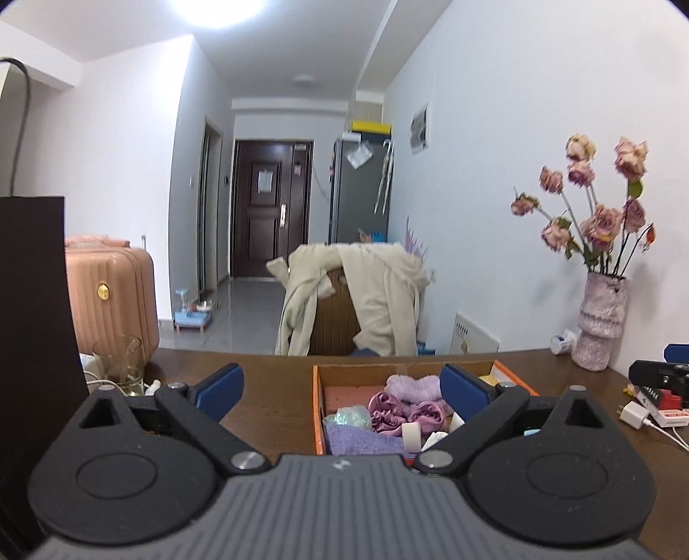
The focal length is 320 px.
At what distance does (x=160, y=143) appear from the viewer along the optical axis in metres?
2.23

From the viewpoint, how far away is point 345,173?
9.753 feet

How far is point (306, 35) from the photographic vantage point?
2.26m

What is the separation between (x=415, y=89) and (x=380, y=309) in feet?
6.71

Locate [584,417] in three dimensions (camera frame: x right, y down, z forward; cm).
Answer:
(7.5, 4.1, 7.3)

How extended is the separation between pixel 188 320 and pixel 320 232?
2.62m

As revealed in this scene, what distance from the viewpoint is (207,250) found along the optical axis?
12.690ft

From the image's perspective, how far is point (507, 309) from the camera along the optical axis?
1185mm

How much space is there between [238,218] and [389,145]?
2647 mm

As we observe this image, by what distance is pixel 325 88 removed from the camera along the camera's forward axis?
3564 mm

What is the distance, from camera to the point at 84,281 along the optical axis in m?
0.41

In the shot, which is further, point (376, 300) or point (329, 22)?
point (329, 22)

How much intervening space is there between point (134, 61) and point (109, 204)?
1.43 m

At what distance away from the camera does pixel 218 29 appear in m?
2.00

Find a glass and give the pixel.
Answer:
(119,360)

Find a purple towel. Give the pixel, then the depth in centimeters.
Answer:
(362, 440), 34.9 centimeters

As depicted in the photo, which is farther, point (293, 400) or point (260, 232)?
point (260, 232)

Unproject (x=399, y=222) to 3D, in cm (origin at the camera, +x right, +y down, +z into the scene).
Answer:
(48.1, -56.3, 274.1)

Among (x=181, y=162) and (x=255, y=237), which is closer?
(x=181, y=162)
